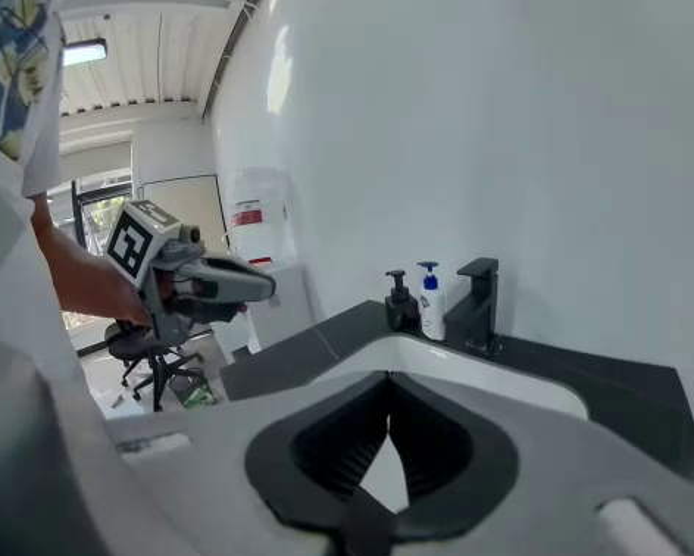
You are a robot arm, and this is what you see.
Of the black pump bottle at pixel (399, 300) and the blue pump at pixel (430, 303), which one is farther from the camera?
The black pump bottle.
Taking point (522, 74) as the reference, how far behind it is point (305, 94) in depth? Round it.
0.48 metres.
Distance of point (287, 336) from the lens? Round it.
1.05 metres.
